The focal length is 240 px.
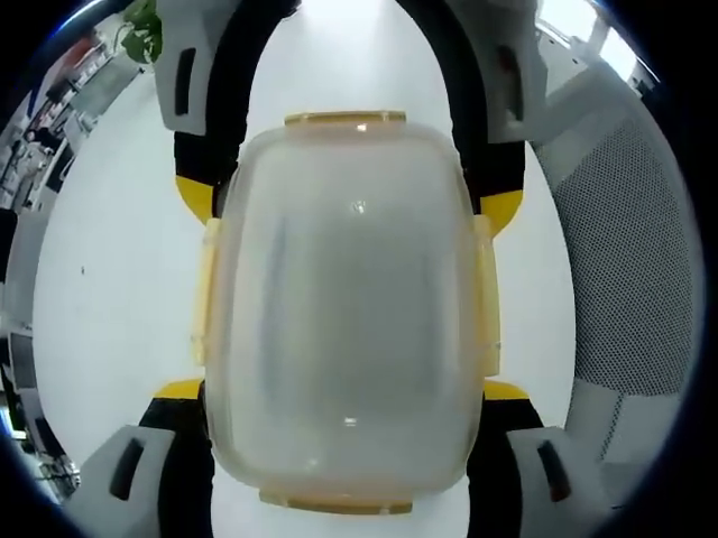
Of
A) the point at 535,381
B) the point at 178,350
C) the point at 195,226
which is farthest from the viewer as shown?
the point at 195,226

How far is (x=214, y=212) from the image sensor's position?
0.096 metres

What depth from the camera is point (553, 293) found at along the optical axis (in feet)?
0.485

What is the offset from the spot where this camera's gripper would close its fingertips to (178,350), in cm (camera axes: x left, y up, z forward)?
(14.5, -1.7, 2.9)

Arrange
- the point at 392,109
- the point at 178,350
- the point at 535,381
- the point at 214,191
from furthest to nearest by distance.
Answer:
the point at 392,109 → the point at 178,350 → the point at 535,381 → the point at 214,191

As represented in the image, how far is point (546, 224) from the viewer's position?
0.164 meters

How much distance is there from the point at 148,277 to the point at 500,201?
0.282 m

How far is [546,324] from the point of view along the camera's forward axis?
0.466 ft

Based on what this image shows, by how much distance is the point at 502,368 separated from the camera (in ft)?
0.453

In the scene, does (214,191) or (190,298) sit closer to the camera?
(214,191)

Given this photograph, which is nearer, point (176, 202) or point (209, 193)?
point (209, 193)

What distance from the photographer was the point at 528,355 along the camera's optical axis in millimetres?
138

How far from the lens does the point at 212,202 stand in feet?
0.293

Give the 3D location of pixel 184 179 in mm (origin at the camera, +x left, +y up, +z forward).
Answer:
(73, 39, 78)

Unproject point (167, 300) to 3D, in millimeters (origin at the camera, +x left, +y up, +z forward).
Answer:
(166, -27, 165)

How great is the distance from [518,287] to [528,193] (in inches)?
3.86

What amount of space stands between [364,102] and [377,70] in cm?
9.1

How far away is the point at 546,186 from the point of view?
0.572ft

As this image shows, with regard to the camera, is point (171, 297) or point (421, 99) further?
point (421, 99)

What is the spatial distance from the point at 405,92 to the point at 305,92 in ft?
0.386

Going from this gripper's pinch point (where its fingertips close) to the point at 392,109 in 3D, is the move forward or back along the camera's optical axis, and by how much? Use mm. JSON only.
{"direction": "forward", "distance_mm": 80}

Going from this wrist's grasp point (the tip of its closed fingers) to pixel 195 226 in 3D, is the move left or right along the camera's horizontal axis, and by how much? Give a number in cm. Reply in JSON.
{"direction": "left", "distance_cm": 14.1}

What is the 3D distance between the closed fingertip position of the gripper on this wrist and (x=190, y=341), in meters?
0.134

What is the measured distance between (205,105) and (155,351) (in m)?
0.212

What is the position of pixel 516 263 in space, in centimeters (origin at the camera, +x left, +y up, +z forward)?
(-13.0, 0.6, 15.7)

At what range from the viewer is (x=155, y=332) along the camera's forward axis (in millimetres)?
158

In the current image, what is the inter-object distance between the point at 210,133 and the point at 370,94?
224 mm
